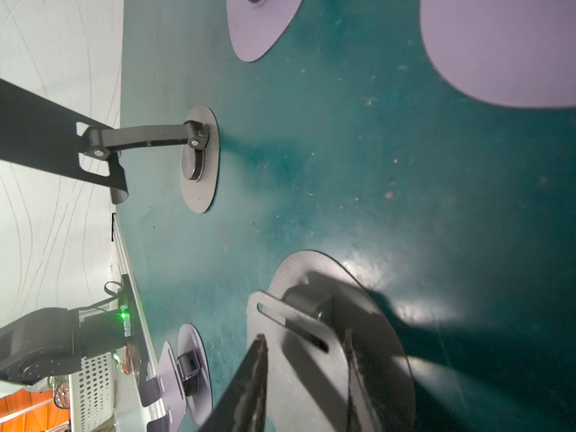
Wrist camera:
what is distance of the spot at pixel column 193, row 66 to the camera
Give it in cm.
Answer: Around 21.7 cm.
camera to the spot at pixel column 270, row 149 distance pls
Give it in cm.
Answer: Estimated at 13.5 cm.
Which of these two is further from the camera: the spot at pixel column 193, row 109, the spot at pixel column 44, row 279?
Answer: The spot at pixel column 44, row 279 is further.
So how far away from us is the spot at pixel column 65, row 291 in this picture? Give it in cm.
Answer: I'd estimate 67.4 cm.
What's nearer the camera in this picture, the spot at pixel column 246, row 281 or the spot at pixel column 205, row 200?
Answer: The spot at pixel column 246, row 281 is the nearer one.
